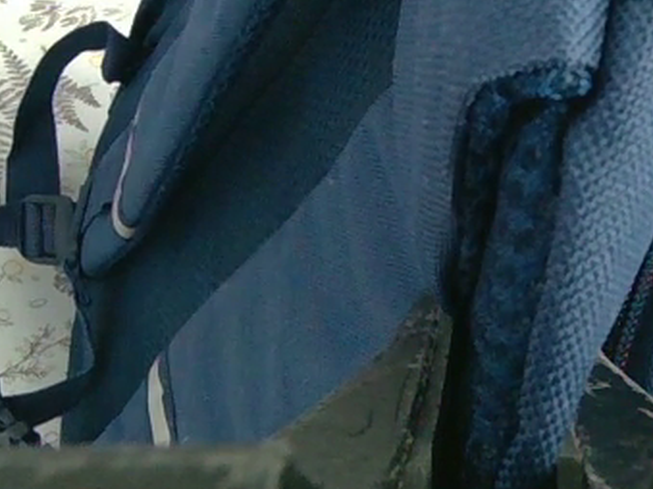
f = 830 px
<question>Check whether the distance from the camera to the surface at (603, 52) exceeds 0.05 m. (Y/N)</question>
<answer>Y</answer>
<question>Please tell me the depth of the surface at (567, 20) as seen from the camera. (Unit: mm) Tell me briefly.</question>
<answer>The surface at (567, 20) sits 92 mm from the camera.</answer>
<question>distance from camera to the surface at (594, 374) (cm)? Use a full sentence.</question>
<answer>Along the camera's viewing axis, the surface at (594, 374) is 9.6 cm out.</answer>
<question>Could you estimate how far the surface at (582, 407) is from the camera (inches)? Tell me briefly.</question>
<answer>The surface at (582, 407) is at a depth of 3.4 in.</answer>
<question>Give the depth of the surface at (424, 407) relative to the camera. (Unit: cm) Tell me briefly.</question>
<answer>The depth of the surface at (424, 407) is 9.2 cm.</answer>
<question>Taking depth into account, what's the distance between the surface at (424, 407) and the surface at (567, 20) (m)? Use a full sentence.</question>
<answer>The actual distance between the surface at (424, 407) and the surface at (567, 20) is close to 0.047 m.</answer>
